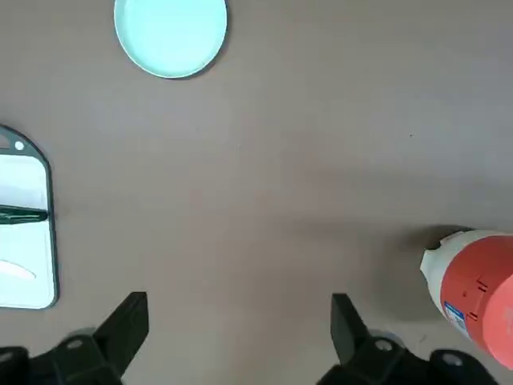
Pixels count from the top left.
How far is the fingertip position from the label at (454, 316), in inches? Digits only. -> 17.7
